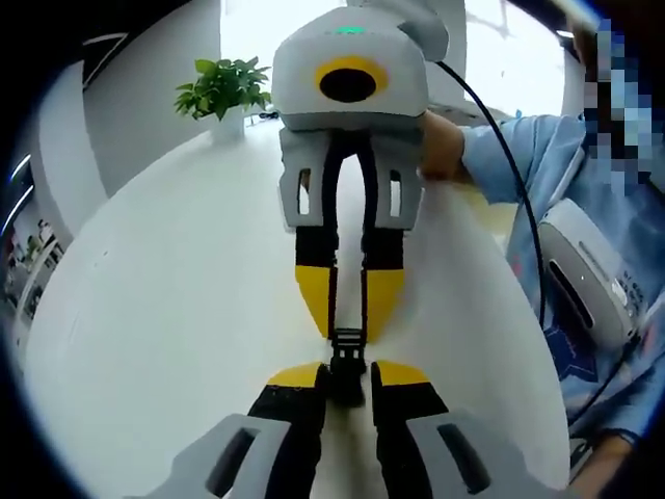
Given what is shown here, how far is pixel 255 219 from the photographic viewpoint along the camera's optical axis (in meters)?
0.24

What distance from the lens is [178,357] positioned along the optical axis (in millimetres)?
126

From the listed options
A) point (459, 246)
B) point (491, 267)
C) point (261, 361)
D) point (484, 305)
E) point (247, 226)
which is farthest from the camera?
point (247, 226)

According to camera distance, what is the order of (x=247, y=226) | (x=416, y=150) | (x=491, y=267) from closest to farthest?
(x=416, y=150)
(x=491, y=267)
(x=247, y=226)

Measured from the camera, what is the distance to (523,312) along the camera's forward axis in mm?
141

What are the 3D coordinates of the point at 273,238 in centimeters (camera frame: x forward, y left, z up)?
(21.9, 7.0, 2.3)

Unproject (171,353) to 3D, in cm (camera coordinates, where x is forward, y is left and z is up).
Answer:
(12.7, 13.8, -7.5)

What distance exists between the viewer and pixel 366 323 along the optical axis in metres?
0.13

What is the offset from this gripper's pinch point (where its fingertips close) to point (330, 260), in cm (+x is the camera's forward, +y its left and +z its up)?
(0.0, 0.4, 5.1)

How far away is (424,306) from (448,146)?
240 mm

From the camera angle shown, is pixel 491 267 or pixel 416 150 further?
pixel 491 267

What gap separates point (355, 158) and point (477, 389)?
15.25 inches

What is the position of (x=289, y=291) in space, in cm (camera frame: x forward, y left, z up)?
(17.1, 4.2, -2.4)

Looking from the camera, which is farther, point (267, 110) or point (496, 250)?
point (267, 110)

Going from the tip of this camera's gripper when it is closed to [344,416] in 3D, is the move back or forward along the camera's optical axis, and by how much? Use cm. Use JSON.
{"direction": "back", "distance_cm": 2.0}

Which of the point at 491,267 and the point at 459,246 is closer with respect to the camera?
the point at 491,267

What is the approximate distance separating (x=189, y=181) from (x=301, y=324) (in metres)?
0.45

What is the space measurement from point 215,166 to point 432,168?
0.46 meters

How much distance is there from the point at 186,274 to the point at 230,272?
5.7 cm

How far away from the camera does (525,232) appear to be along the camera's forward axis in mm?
200

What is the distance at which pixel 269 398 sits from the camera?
2.83 inches

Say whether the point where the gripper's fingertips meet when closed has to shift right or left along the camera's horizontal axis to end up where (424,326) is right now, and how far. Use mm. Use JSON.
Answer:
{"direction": "right", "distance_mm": 61}

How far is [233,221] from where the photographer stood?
0.25 m

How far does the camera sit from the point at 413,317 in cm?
15.0

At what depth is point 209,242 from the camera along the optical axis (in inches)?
8.70

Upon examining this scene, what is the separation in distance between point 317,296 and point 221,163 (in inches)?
19.06

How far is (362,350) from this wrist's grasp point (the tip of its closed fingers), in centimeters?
1.7
